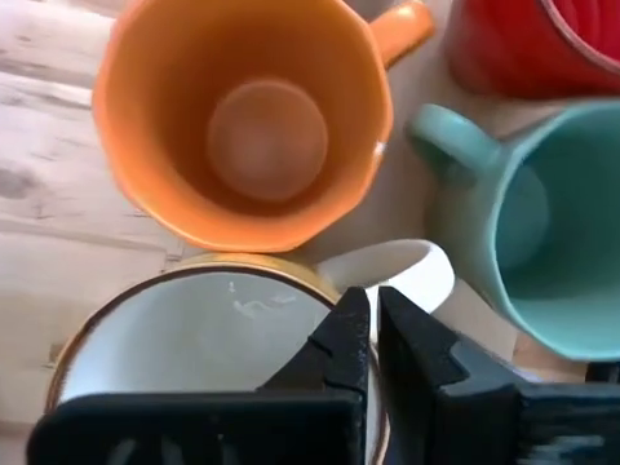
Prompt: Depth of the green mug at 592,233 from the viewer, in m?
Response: 0.191 m

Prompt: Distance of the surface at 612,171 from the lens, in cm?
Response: 17.0 cm

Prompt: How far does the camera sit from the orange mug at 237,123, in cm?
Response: 21.4 cm

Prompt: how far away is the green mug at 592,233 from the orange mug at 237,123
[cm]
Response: 18.1 cm

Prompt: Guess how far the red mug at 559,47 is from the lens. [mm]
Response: 124 mm

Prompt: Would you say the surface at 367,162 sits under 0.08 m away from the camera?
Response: nope

